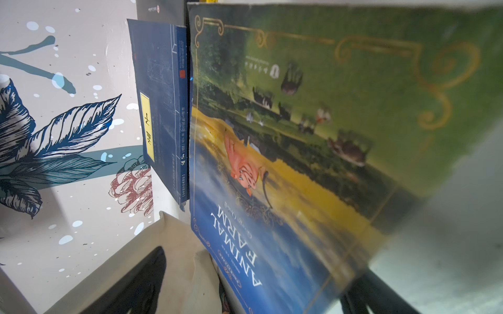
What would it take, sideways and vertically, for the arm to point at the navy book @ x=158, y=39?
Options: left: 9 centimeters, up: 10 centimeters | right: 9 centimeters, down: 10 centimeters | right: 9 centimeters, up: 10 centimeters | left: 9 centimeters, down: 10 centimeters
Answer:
left: 9 centimeters, up: 10 centimeters
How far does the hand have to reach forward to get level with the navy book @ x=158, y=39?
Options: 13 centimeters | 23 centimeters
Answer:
13 centimeters
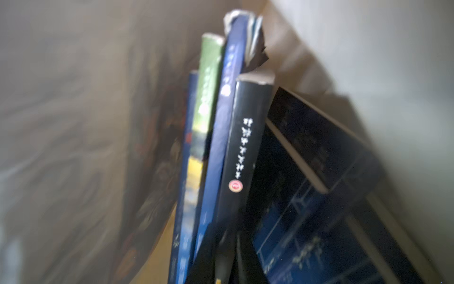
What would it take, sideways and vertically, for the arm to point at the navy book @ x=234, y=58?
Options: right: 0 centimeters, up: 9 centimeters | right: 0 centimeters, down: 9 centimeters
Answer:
right: 0 centimeters, up: 9 centimeters
